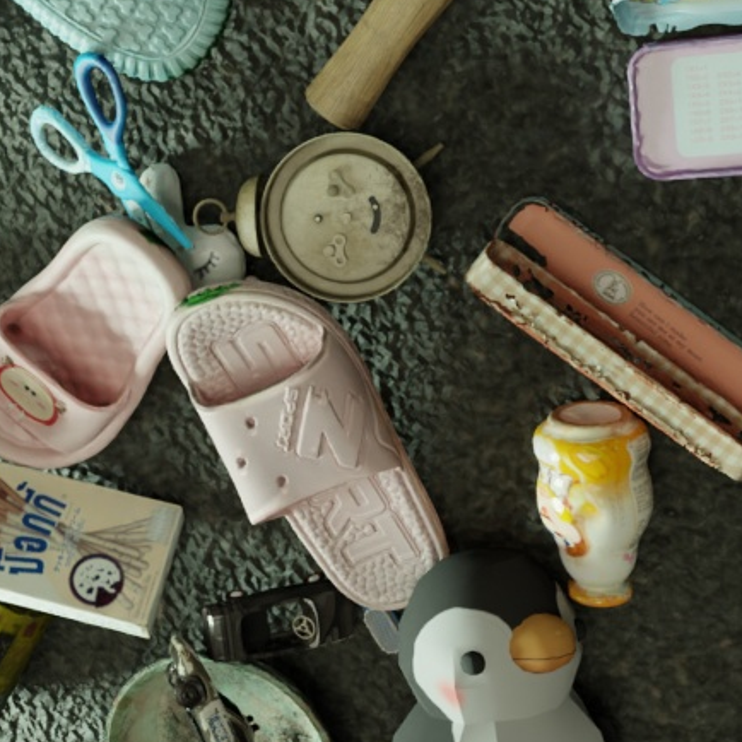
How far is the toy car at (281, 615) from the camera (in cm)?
94.6
